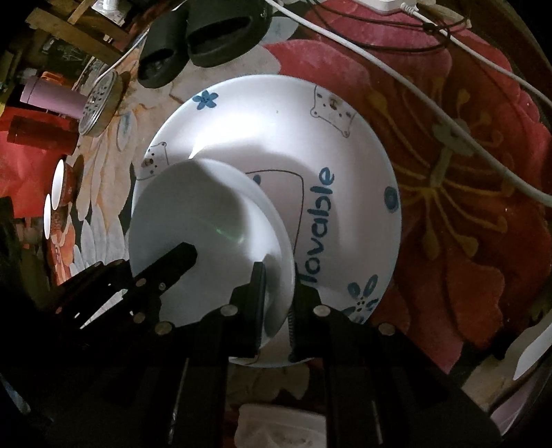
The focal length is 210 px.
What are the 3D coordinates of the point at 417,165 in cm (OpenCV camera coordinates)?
(11.3, -4.2, 13.4)

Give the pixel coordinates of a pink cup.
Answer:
(52,96)

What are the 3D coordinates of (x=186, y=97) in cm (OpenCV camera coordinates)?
(-10.3, -14.6, 20.8)

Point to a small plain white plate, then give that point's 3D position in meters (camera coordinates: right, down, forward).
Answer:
(199,213), at (-0.048, -0.004, 0.136)

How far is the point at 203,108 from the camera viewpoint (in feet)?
0.426

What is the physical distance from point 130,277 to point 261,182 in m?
0.114

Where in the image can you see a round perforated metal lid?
(99,103)

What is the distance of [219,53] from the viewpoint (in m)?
0.176

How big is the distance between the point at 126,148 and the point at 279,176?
251 millimetres

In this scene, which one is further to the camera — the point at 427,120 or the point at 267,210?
the point at 427,120

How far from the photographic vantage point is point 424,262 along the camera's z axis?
0.423 feet

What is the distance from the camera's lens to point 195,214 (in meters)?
0.136

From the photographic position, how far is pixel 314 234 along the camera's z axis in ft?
0.419

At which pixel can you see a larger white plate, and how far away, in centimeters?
(276, 121), 12.8 centimeters

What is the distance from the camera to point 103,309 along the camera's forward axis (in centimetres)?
25.8

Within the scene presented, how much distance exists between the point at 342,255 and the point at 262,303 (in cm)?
5.7

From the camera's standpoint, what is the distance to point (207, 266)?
0.465 ft

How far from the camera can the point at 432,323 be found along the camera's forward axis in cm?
12.2

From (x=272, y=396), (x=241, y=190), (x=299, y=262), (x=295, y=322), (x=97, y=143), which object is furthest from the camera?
(x=97, y=143)

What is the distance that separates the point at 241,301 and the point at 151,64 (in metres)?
0.356

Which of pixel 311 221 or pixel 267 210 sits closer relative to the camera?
pixel 267 210
